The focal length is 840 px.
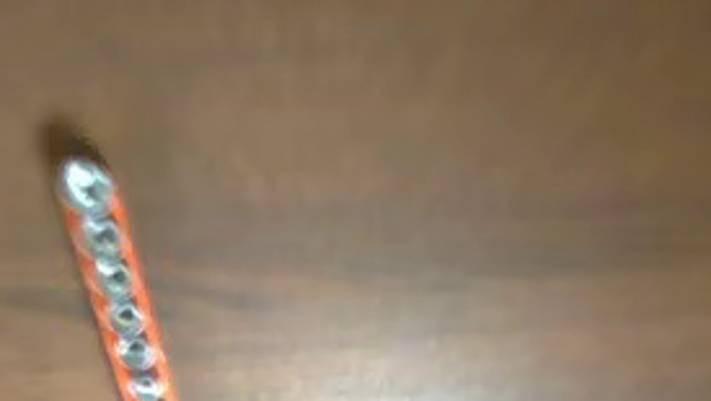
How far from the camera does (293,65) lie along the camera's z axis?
0.295 m

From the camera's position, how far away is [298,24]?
294 mm

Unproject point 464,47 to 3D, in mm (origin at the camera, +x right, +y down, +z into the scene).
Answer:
(36, -52, 312)

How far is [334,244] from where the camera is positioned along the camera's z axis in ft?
1.003

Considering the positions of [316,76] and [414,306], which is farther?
[414,306]

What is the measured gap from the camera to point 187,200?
28.8 centimetres

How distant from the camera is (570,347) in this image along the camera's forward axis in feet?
1.110

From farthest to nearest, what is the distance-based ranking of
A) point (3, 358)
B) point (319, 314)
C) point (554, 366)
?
1. point (554, 366)
2. point (319, 314)
3. point (3, 358)

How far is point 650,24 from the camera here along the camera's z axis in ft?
1.090

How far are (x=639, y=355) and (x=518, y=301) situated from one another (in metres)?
0.058

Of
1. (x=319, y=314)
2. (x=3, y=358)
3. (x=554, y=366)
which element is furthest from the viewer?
(x=554, y=366)

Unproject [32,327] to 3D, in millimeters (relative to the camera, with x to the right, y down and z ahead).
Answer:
(-112, 43, 276)

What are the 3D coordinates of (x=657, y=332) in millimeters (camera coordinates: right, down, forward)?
(116, 53, 349)

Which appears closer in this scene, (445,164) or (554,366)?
(445,164)

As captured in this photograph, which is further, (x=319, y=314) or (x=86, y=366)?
(x=319, y=314)

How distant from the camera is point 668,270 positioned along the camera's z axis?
347 mm

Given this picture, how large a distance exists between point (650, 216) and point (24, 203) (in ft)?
0.759

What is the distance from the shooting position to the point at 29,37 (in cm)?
26.7

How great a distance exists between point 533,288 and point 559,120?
0.204 feet

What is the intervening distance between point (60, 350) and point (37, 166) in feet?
0.212

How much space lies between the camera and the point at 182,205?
0.288m

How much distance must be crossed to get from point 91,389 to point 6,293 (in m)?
0.046

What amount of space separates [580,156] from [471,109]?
46mm
